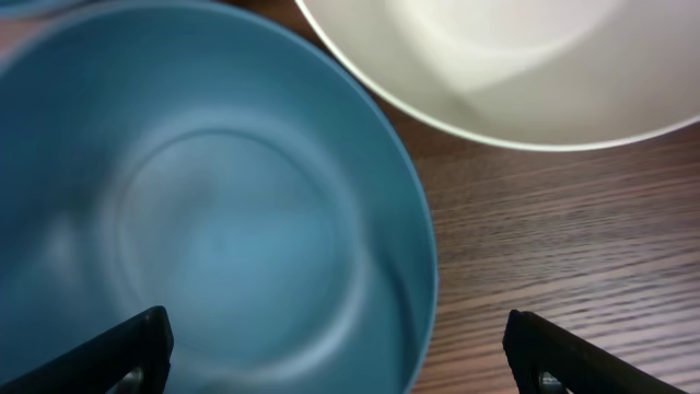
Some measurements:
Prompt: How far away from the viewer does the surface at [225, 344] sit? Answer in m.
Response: 0.189 m.

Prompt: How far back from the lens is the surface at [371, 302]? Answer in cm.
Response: 17.5 cm.

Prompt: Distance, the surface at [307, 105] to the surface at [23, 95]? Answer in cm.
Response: 11.2 cm.

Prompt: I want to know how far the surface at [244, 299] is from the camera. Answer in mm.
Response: 185 mm.

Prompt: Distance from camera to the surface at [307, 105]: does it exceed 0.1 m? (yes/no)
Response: Yes.

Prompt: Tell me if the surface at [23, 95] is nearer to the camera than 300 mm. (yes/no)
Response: Yes.

